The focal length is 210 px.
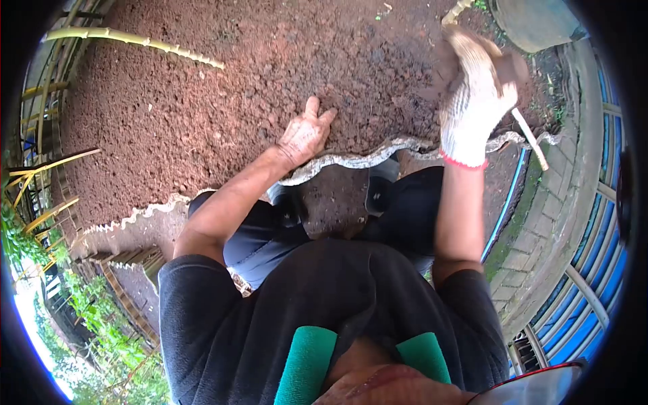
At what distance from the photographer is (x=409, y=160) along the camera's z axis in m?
0.683

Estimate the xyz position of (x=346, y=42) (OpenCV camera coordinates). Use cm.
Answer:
(6.9, -36.1, 37.7)

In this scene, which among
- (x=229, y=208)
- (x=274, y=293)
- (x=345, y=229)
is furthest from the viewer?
(x=345, y=229)

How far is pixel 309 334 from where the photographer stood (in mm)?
133

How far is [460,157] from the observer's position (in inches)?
6.74

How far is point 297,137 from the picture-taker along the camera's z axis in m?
0.349

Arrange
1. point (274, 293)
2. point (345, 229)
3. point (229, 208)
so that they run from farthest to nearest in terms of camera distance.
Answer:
point (345, 229) → point (229, 208) → point (274, 293)

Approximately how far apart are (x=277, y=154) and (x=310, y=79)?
0.594 ft

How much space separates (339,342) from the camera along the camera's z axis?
0.454ft

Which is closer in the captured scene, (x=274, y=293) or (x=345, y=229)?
(x=274, y=293)

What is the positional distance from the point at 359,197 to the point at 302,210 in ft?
0.730

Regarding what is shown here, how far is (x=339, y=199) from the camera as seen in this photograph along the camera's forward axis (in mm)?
775

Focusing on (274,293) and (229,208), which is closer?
(274,293)

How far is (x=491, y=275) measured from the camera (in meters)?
0.701

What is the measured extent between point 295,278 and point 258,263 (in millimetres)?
213

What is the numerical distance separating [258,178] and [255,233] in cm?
15.1

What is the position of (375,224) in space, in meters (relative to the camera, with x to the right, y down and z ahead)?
(0.130, 0.057, 0.448)

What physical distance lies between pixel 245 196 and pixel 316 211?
512 millimetres

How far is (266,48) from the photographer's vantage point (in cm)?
35.7

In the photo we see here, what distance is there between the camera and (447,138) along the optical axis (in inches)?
7.09

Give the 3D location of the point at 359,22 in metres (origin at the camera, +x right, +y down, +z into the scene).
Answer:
(0.100, -0.413, 0.347)

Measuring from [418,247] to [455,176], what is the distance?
7.38 inches
